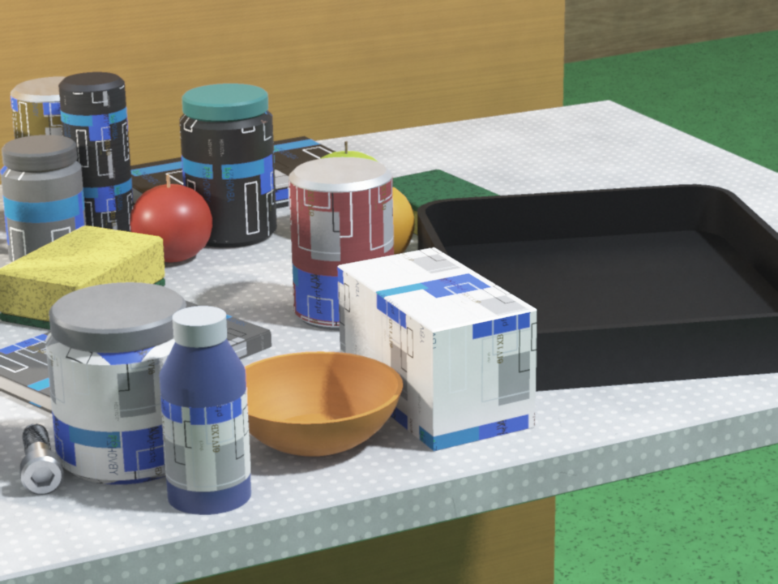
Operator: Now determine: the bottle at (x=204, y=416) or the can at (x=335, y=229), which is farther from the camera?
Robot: That's the can.
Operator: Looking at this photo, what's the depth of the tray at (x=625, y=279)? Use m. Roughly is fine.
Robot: That's 1.4 m.
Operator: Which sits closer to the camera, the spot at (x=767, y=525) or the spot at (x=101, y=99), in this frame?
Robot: The spot at (x=101, y=99) is in front.
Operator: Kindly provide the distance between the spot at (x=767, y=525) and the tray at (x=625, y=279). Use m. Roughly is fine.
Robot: Looks like 1.6 m.
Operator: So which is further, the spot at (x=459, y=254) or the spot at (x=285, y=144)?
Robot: The spot at (x=285, y=144) is more distant.
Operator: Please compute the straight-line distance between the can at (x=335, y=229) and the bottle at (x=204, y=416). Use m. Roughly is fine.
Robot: It comes to 0.3 m.
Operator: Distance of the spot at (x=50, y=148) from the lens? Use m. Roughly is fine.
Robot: The spot at (x=50, y=148) sits about 1.4 m away.
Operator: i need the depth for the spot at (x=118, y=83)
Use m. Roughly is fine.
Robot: Roughly 1.4 m from the viewpoint.
